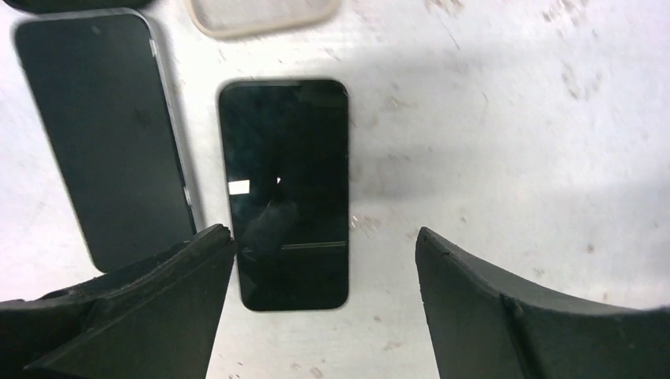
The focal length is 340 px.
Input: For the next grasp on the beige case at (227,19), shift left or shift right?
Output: Left
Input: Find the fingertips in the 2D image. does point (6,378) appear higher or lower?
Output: Lower
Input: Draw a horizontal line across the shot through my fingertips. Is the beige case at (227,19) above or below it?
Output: Above
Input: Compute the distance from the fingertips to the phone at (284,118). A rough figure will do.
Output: 8 cm
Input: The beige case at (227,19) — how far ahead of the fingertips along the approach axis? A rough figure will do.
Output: 10 cm
